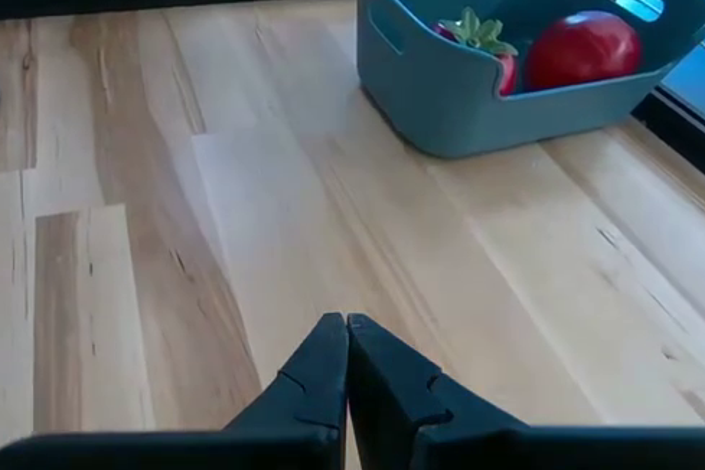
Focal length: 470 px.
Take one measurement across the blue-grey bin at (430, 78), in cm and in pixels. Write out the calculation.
Actual span ≈ 19.1 cm
Edges: (359, 74), (665, 74)
Span in the image = 665 − 359 = 306 px
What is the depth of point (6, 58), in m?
0.33
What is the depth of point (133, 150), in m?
0.28
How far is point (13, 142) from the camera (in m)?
0.27
